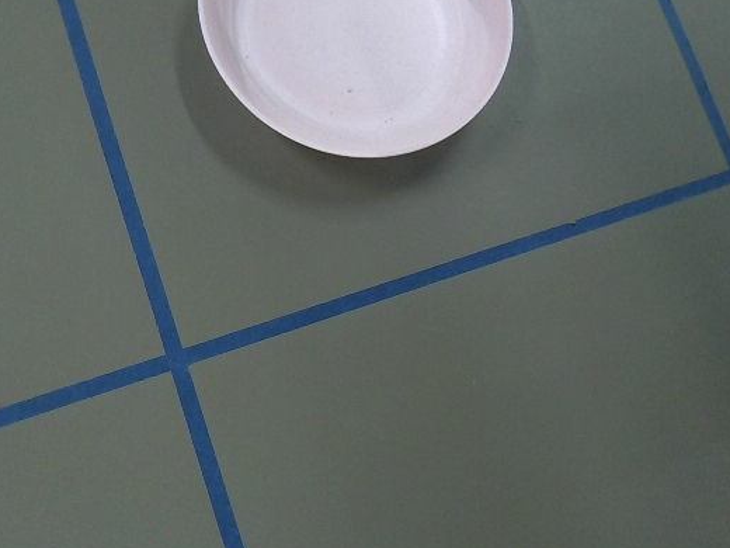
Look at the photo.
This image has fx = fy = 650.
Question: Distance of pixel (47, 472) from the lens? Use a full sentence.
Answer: Pixel (47, 472) appears at a camera distance of 36.0cm.

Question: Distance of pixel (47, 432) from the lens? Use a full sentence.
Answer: Pixel (47, 432) appears at a camera distance of 36.3cm.

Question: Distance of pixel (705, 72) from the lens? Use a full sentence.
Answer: Pixel (705, 72) appears at a camera distance of 47.7cm.

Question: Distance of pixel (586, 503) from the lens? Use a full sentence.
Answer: Pixel (586, 503) appears at a camera distance of 40.9cm.

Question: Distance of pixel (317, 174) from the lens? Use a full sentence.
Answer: Pixel (317, 174) appears at a camera distance of 41.5cm.

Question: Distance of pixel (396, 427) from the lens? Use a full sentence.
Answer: Pixel (396, 427) appears at a camera distance of 39.7cm.

